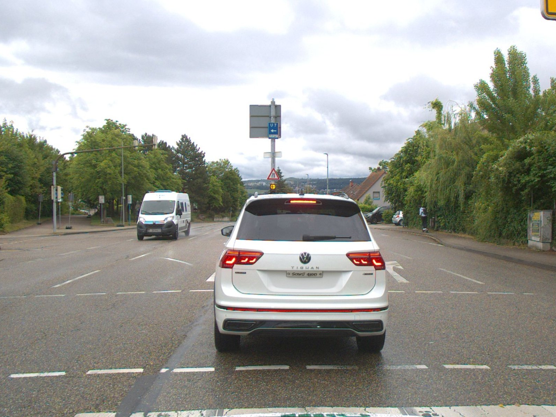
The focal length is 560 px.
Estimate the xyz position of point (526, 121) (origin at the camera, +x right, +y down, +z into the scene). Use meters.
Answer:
(10.85, -3.61, 24.08)

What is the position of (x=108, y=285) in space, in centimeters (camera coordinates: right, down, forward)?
(-355, 153, 1192)

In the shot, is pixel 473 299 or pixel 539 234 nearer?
pixel 473 299

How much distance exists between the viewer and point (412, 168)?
46.9 m

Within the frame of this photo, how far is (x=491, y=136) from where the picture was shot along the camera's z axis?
900 inches

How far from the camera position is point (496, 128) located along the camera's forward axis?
23.7 m

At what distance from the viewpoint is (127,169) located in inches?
2462

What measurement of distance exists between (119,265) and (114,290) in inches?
204

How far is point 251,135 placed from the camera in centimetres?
3565

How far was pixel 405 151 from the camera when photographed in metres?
47.9

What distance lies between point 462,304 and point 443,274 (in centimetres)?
442

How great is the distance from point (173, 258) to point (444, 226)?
1024 inches

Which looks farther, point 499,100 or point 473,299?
point 499,100

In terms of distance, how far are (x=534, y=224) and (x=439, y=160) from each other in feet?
42.3

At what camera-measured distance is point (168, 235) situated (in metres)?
30.1

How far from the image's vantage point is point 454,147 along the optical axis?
33.1 m

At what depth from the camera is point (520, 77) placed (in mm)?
22848

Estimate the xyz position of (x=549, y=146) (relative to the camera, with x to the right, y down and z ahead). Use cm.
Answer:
(937, -203, 1907)

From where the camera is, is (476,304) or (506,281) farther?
(506,281)

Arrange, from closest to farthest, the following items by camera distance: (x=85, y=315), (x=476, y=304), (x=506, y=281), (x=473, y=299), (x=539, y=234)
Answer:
(x=85, y=315) < (x=476, y=304) < (x=473, y=299) < (x=506, y=281) < (x=539, y=234)

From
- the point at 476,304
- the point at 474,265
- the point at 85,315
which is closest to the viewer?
the point at 85,315

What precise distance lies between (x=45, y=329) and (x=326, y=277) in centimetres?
417

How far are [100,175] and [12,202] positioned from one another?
13776mm
